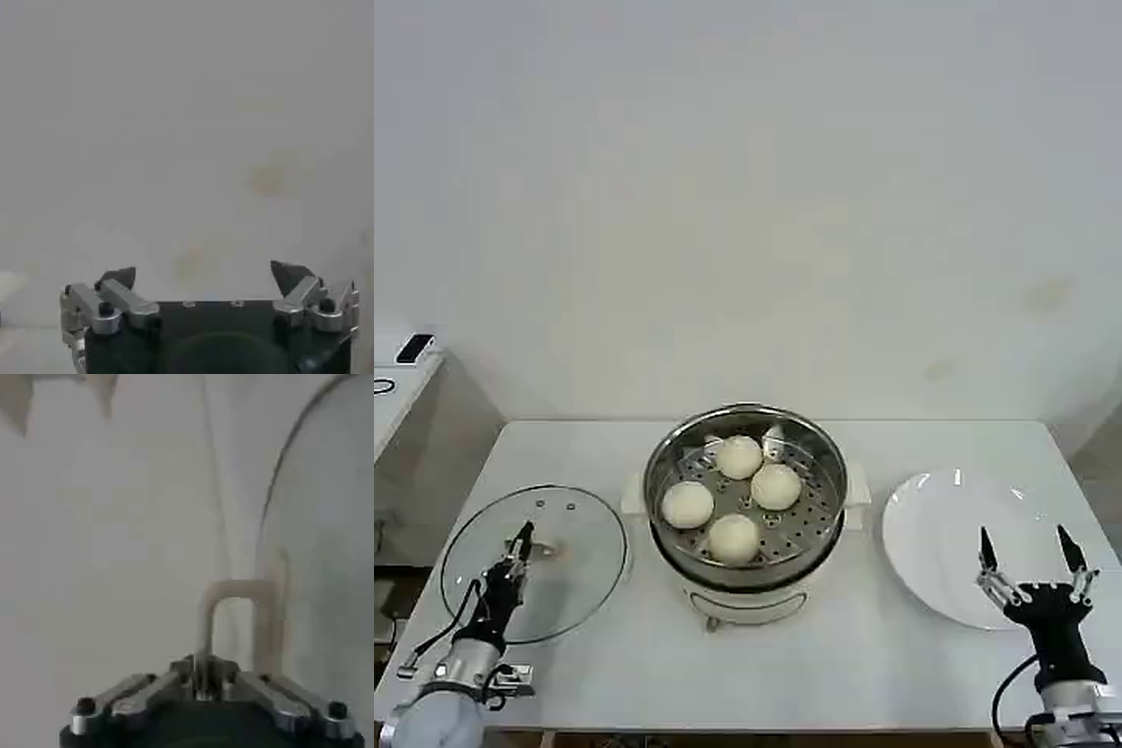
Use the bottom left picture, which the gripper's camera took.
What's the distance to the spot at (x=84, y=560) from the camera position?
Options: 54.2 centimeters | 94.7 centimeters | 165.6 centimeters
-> 54.2 centimeters
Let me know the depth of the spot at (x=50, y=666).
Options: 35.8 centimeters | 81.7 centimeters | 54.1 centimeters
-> 54.1 centimeters
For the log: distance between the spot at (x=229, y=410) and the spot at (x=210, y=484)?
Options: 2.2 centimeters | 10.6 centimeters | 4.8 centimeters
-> 10.6 centimeters
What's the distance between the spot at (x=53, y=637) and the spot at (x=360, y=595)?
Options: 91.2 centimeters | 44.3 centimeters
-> 44.3 centimeters
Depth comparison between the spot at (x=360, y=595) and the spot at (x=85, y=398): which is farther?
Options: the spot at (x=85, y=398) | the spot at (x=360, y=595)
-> the spot at (x=85, y=398)
